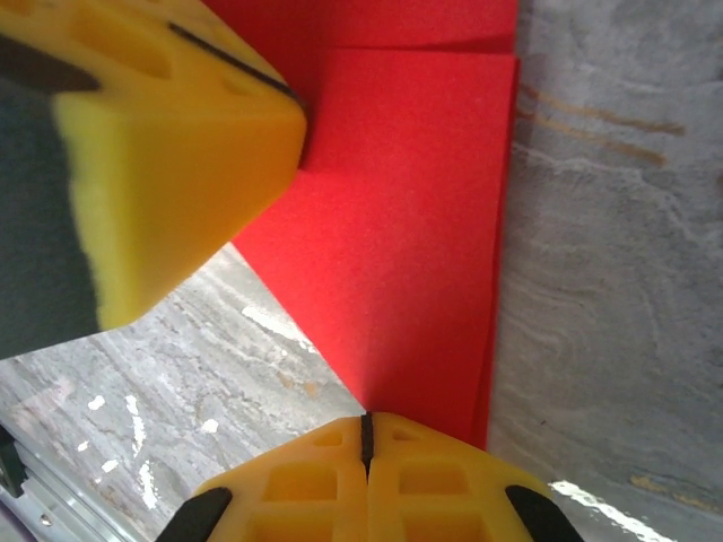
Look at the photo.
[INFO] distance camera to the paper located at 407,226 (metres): 0.072
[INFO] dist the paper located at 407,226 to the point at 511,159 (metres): 0.019
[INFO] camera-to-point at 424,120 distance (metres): 0.064
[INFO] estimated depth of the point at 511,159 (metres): 0.061
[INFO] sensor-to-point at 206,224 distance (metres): 0.061
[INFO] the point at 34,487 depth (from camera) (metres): 0.310
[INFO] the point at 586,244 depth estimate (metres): 0.060
